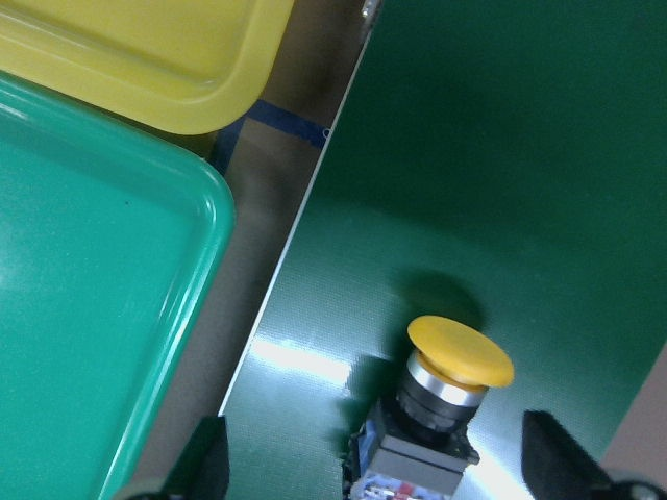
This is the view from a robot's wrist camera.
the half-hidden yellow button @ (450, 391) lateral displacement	right by 26 mm
